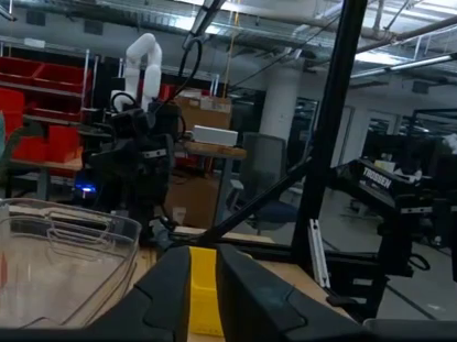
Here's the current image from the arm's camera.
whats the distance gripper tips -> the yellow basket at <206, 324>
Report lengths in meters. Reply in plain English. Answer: The yellow basket at <206, 324> lies roughly 0.407 m from the fingertips.
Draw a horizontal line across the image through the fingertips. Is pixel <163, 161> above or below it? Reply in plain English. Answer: In the image, pixel <163, 161> is above the fingertips.
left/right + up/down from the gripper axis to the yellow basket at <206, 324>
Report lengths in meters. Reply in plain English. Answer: To center the yellow basket at <206, 324> on the tool axis, the gripper moves 0.031 m right and 0.269 m down.
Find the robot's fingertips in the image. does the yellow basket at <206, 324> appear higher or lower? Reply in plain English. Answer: The yellow basket at <206, 324> is lower in the image.
